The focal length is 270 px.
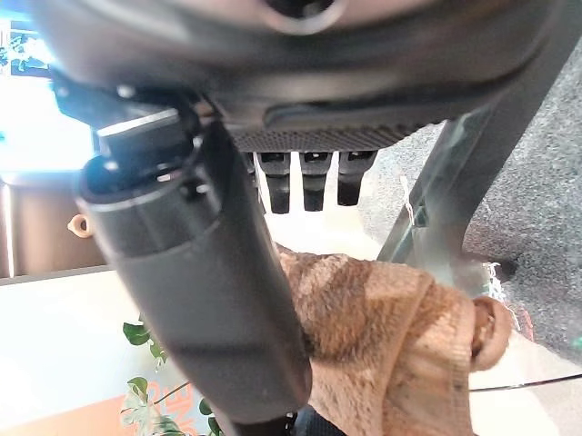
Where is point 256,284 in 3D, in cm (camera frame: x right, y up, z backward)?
(-0.9, -1.6, -7.4)

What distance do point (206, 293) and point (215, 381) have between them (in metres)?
0.034

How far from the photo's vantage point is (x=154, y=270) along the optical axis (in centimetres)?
6.1

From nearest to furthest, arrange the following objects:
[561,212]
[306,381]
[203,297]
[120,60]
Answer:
[120,60] < [203,297] < [306,381] < [561,212]

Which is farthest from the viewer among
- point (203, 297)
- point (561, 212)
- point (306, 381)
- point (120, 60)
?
point (561, 212)

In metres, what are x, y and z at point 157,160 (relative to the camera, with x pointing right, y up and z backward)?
(-0.026, 0.013, -0.055)

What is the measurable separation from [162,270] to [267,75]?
0.046m

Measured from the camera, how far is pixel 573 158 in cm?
44.5

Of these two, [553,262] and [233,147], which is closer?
[233,147]

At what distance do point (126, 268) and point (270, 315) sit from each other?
0.040 m

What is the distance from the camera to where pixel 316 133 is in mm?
75

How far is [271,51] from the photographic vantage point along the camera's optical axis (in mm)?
46

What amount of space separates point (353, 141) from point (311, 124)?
2.1 centimetres

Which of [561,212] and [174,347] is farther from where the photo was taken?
[561,212]

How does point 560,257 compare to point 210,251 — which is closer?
point 210,251

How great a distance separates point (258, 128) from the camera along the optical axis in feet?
0.216

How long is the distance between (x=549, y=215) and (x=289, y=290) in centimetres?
60.2

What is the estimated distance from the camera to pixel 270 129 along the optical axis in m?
0.065

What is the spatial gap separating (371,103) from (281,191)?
0.112 metres

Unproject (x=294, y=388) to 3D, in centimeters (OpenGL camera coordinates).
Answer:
(0.2, -5.5, -9.3)

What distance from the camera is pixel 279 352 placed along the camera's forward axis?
0.086 m

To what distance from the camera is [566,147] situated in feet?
1.484

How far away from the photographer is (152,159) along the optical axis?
2.18 inches
